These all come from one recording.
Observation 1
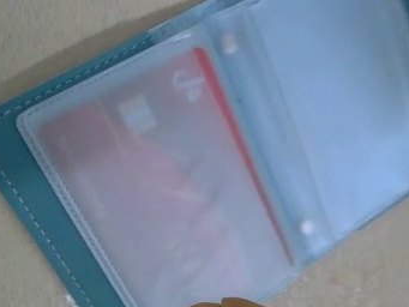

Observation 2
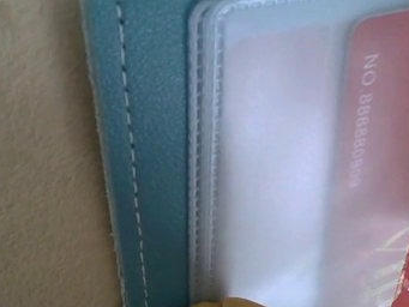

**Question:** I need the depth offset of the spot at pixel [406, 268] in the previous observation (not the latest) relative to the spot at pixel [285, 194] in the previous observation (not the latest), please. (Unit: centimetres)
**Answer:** 3.5 cm

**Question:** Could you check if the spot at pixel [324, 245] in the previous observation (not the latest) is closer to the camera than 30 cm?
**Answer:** yep

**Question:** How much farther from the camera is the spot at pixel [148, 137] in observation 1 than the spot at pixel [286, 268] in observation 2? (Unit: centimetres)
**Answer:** 4.9 cm

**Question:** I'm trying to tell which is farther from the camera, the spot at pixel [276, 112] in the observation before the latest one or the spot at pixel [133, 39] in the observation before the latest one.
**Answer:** the spot at pixel [276, 112] in the observation before the latest one

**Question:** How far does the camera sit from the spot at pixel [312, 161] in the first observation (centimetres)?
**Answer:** 16.9 cm

